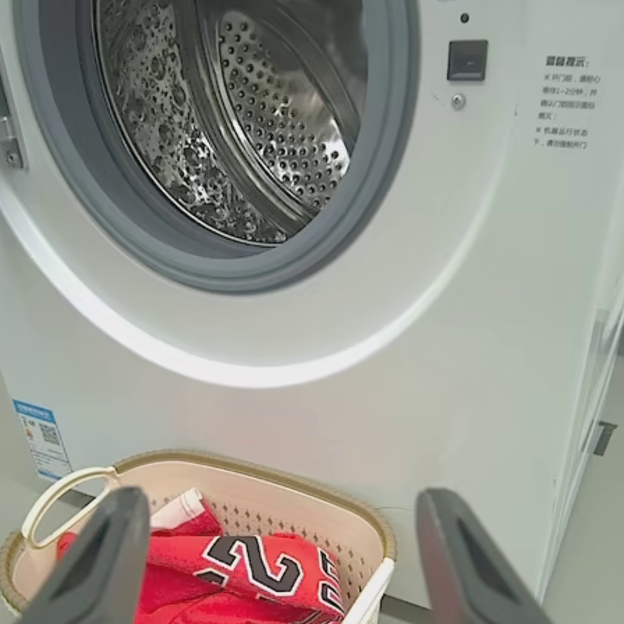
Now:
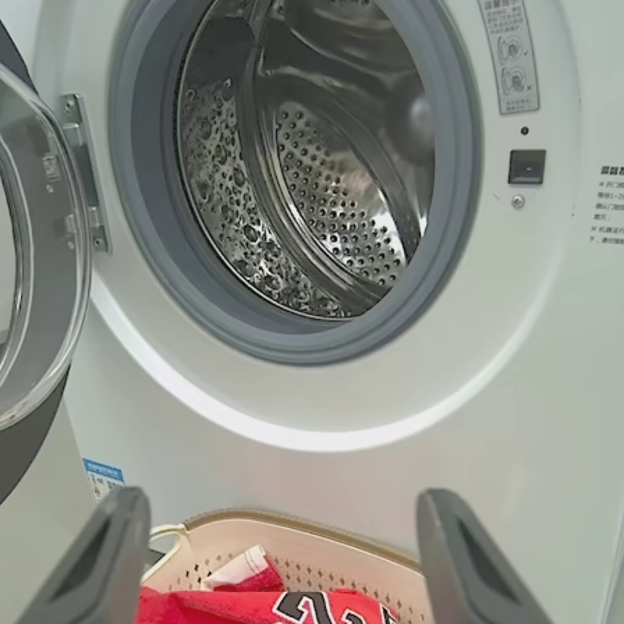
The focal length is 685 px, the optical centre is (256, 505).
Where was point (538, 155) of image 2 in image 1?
[479, 46]
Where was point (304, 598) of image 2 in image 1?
[236, 542]
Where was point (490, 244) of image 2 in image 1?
[429, 151]
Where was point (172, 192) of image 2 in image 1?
[93, 105]
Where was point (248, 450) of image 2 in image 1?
[181, 387]
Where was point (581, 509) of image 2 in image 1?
[524, 444]
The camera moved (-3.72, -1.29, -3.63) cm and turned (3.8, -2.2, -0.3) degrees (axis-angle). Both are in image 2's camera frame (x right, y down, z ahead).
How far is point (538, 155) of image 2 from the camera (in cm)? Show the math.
Same point in image 1: (479, 46)
Lens distortion: too large to triangulate
Depth by eye ≈ 45.2 cm
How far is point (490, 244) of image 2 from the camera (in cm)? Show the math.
Same point in image 1: (429, 151)
Lens distortion: small
Corrected for the turn = (429, 151) rotated by (-3.8, 2.2, 0.3) degrees = (453, 204)
Disparity in y = 204 - 244 = -40 px
Pixels from centre = 204 - 505 = -301 px
Depth = (focal length × move down - pixels from centre × move ahead) / disparity = (685 × (-1.29) - (-301) × (-3.63)) / (-40) = (-883.65 - 1092.63) / (-40) = -1976.28 / (-40) = 49.4 cm
